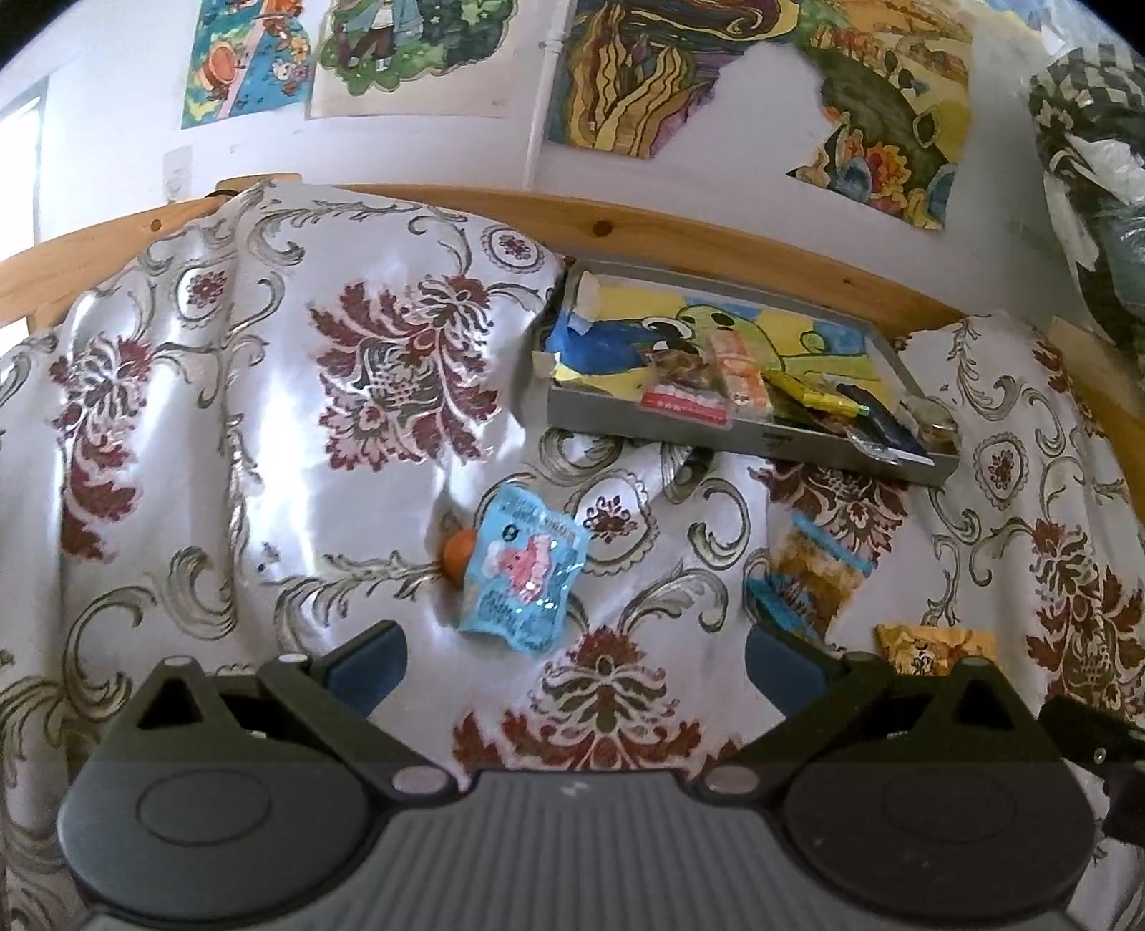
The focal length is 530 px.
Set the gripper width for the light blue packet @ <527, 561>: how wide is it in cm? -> 6.0 centimeters
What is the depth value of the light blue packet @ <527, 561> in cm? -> 28.8 centimeters
